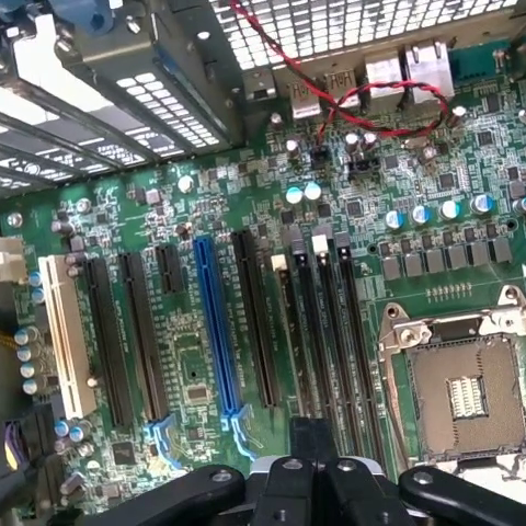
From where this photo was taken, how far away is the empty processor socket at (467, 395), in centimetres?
21.1 cm
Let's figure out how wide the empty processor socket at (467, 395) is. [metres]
0.049 m
